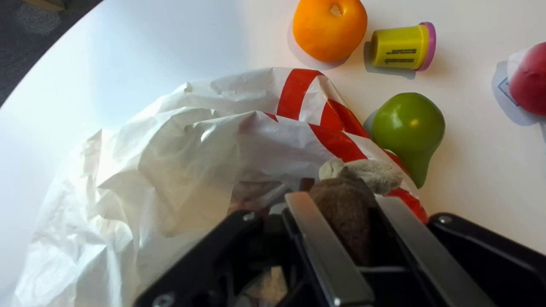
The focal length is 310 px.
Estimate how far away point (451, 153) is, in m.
0.347
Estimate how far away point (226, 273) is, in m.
0.090
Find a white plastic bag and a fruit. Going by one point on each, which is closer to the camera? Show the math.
White plastic bag: pixel (220, 147), depth ≈ 26.4 cm
Fruit: pixel (330, 21), depth ≈ 30.2 cm
Depths: 26.4 < 30.2
Closer: white plastic bag
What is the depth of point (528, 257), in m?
0.101
